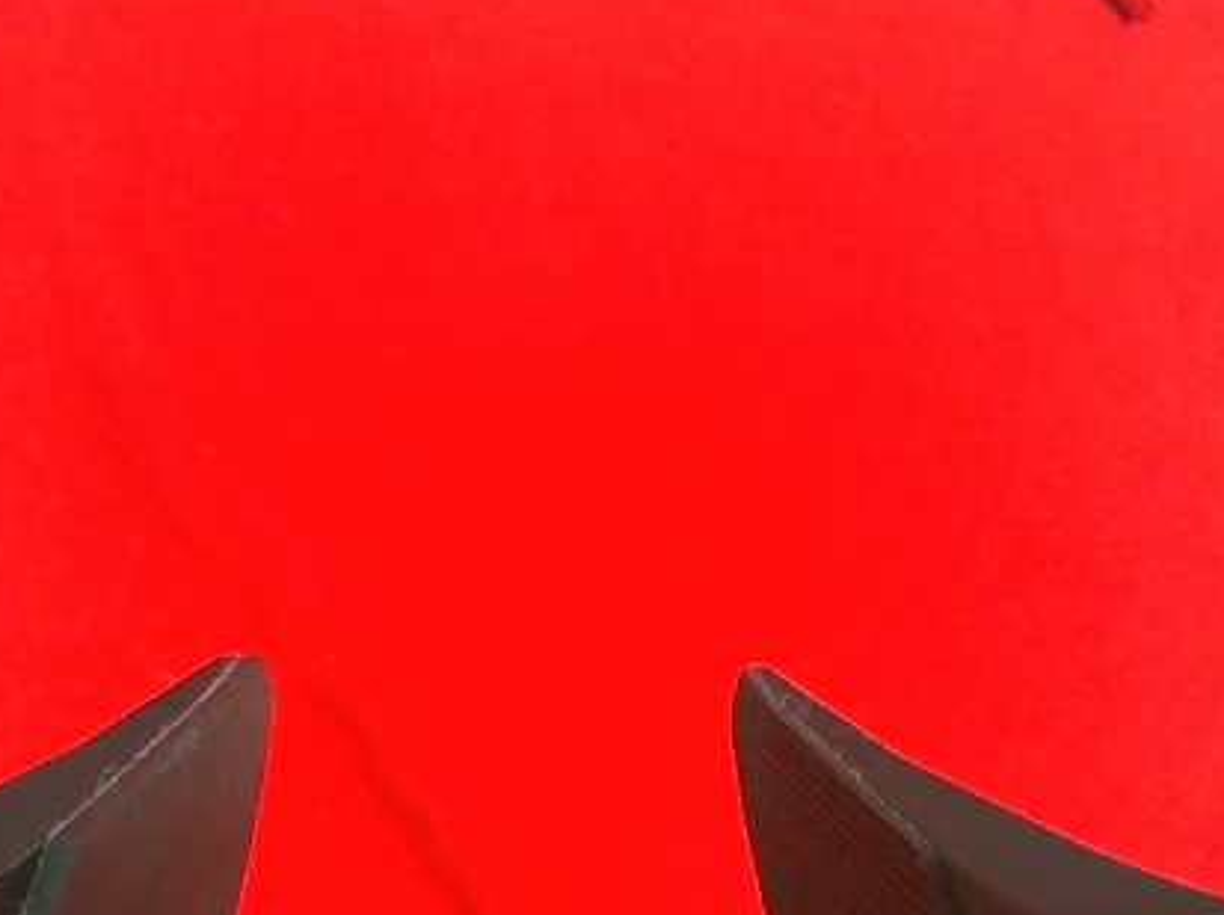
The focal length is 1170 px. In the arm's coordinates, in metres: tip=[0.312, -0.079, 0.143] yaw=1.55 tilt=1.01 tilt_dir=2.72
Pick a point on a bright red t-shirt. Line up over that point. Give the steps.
Bright red t-shirt: pixel (529, 282)
Spot straight below the gripper: (195, 635)
Offset right in the picture ~ 0.084 m
Offset up in the picture ~ 0.089 m
Picture right, in the arm's axes = (cos(yaw), sin(yaw)) = (cos(1.55), sin(1.55)) = (0.021, 1.000)
Picture up, in the arm's axes = (-sin(yaw), cos(yaw)) = (-1.000, 0.021)
Move = offset right * picture right + offset up * picture up = 0.084 * (0.021, 1.000) + 0.089 * (-1.000, 0.021) = (-0.087, 0.086) m
Goal = tip + move = (0.312, -0.079) + (-0.087, 0.086) = (0.225, 0.007) m
Length of the move = sqrt((-0.087)**2 + 0.086**2) = 0.122 m
Lined up to begin with (within 0.02 m)? 0.122 >= 0.02, so no
